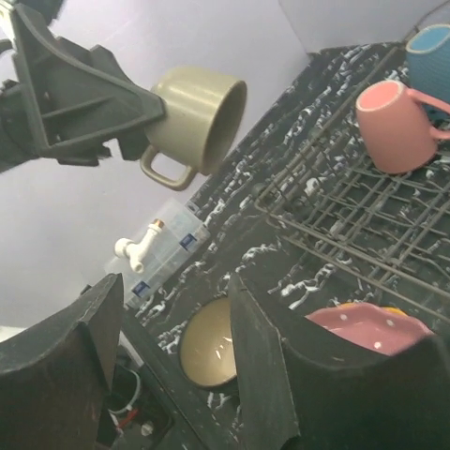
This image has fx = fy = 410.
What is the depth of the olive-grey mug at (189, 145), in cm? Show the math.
Physical size ≈ 7.8 cm
Edges: (180, 190), (205, 70)
Size in pixels = sqrt((205 - 180)^2 + (190 - 70)^2) = 123 px
Distance from the camera = focal length * physical size / size in pixels = 410 * 7.8 / 123 = 26.0 cm
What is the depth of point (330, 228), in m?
0.577
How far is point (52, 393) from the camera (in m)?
0.068
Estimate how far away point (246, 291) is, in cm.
12.0
